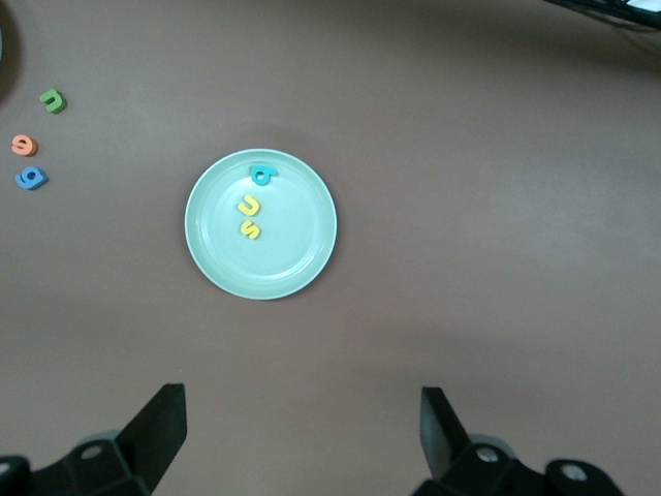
The camera depth at the green plate at [290, 248] is 55 cm.
Along the camera's viewing axis, the spot at [179, 379] is 57 cm out.
Going straight from the green plate at [290, 248] to the spot at [266, 34] covers 29 cm.
Along the camera's viewing axis, the spot at [33, 91] is 52 cm out.
The range from the camera to the spot at [11, 230] is 54 cm.
